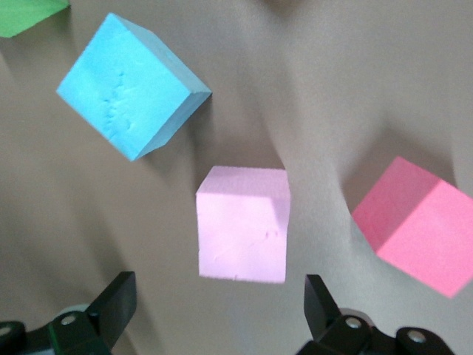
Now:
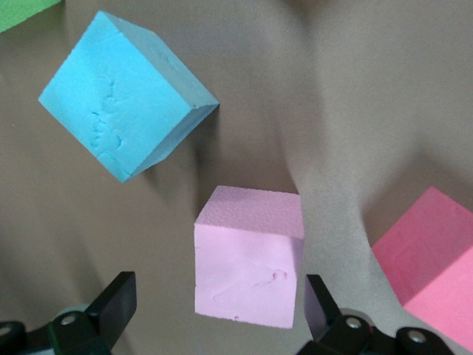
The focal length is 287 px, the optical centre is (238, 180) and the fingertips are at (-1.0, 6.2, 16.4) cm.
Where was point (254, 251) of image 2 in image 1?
[249, 214]
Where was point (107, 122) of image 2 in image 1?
[118, 108]
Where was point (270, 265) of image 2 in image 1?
[263, 226]
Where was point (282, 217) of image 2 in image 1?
[271, 186]
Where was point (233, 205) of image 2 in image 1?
[229, 179]
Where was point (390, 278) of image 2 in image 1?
[367, 235]
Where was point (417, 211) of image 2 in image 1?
[387, 177]
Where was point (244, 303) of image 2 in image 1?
[242, 262]
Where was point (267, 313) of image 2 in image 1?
[262, 269]
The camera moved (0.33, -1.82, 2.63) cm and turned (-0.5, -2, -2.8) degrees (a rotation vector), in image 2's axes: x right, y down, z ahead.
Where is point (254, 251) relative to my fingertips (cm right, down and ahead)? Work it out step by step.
Same point in image 1: (249, 214)
Lens distortion: small
With the camera's turn undone = (249, 214) rotated by (0.5, 2, 2.8) degrees = (257, 212)
Shift in y = 212 - 251 = -39 px
Pixels from centre = 212 - 180 = 32 px
Depth = (focal length * move down - pixels from centre * move ahead) / shift = (287 * (-1.82) - 32 * 2.63) / (-39) = (-522.34 - 84.16) / (-39) = -606.5 / (-39) = 15.6 cm
Right of the camera = (x - centre x) * depth / focal length = (254 - 238) * 15.6 / 287 = 0.9 cm
Down from the camera = (y - centre y) * depth / focal length = (251 - 180) * 15.6 / 287 = 3.9 cm
Offset = (right, down, depth) - fingertips = (0.9, 3.9, 15.6) - (-1.0, 6.2, 16.4) = (1.9, -2.3, -0.8) cm
Between the fingers? no
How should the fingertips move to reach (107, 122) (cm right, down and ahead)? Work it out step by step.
Same point in image 1: (118, 108)
Lens distortion: small
With the camera's turn undone = (118, 108) rotated by (0.5, 2, 2.8) degrees = (133, 101)
Shift in x = 133 - 107 = 26 px
Pixels from centre = 133 - 238 = -105 px
Depth = (focal length * move right - pixels from centre * move ahead) / shift = (287 * 0.33 - (-105) * 2.63) / 26 = (94.71 - (-276.15)) / 26 = 370.86 / 26 = 14.3 cm
Right of the camera = (x - centre x) * depth / focal length = (107 - 238) * 14.3 / 287 = -6.5 cm
Down from the camera = (y - centre y) * depth / focal length = (122 - 180) * 14.3 / 287 = -2.9 cm
Offset = (right, down, depth) - fingertips = (-6.5, -2.9, 14.3) - (-1.0, 6.2, 16.4) = (-5.5, -9.1, -2.1) cm
Between the fingers? no
